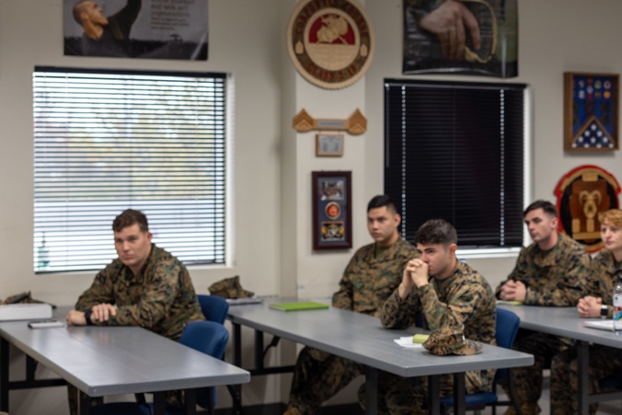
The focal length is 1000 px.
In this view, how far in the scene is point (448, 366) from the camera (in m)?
3.98

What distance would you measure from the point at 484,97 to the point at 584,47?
3.01 feet

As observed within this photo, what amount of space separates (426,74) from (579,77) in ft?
4.11

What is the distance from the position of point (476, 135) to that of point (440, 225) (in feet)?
7.33

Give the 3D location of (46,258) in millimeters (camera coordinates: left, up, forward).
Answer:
(1541, -294, 5719)

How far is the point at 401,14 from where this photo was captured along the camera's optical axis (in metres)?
6.58

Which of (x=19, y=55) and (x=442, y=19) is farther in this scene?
(x=442, y=19)

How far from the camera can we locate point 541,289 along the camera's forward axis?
6002mm

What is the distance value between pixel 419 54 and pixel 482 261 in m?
1.48

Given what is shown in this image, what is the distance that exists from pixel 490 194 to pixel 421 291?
2539 millimetres

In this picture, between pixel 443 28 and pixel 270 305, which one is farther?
pixel 443 28

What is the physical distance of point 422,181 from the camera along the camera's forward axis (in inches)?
267

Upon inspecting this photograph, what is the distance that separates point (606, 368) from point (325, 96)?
2288 millimetres

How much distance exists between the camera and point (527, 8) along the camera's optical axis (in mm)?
7039

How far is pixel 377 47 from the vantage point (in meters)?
6.51

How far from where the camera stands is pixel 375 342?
450cm

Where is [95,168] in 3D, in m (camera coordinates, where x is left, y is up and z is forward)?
(1.28, 0.23, 5.87)

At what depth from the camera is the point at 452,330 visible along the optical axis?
4.17 meters

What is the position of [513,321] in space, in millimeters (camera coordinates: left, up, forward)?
(-999, -563, 4956)

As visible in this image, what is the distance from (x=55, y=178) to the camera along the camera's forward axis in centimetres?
575
